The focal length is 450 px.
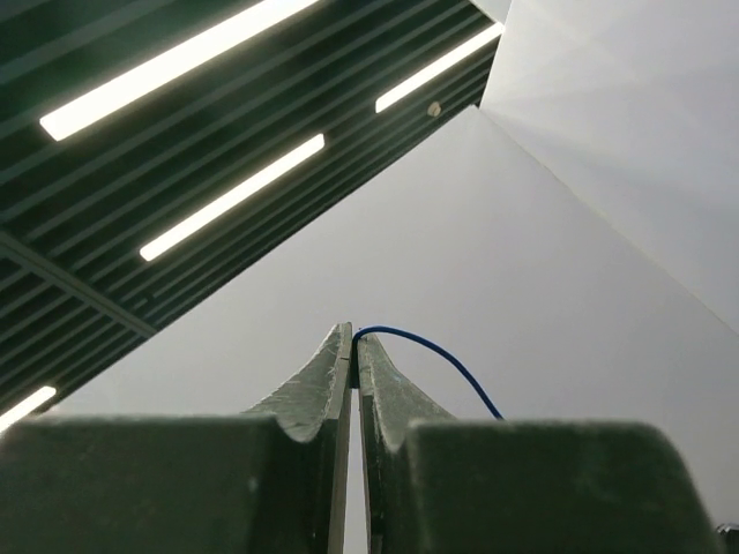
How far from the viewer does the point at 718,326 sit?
722 millimetres

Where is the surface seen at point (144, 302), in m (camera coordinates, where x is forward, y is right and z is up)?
(2.490, -1.191, -0.120)

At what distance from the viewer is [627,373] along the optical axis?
2.292 ft

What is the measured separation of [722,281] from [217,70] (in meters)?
1.76

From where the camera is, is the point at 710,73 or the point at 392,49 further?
the point at 392,49

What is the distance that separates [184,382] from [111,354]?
87.53 inches

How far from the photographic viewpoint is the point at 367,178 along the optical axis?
310.2 cm

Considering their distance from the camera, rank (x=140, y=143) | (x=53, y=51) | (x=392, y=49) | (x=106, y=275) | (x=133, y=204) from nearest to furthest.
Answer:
(x=53, y=51) < (x=140, y=143) < (x=133, y=204) < (x=106, y=275) < (x=392, y=49)

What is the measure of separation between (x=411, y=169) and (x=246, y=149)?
5.207 ft

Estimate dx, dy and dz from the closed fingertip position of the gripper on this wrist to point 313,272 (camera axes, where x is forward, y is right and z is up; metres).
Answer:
(0.603, -0.076, 0.032)

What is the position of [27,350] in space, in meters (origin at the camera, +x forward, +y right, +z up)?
(2.156, -1.606, -0.333)

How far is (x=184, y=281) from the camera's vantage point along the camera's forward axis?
8.477 feet

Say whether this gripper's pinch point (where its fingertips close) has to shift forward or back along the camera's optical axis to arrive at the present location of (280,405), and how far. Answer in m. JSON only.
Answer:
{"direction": "back", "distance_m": 0.069}

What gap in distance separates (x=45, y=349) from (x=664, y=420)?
2.53 metres

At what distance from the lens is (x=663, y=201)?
665 mm

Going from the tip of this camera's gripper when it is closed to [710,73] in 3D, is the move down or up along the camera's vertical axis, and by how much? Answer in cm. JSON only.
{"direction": "up", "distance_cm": 25.7}

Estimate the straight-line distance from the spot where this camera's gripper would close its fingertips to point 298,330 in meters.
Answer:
0.58

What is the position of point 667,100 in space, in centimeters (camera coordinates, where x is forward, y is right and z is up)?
(56.9, 39.1, 22.9)

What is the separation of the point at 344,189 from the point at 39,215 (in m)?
1.77

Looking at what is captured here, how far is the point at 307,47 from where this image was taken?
2.00 meters

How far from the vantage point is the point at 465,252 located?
0.77 meters

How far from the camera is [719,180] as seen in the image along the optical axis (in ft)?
1.91

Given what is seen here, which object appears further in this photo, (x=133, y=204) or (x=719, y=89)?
(x=133, y=204)

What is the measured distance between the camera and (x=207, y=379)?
0.69 m

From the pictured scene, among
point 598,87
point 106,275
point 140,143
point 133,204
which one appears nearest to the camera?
point 598,87

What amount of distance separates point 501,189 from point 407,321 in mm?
299

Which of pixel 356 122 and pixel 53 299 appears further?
pixel 356 122
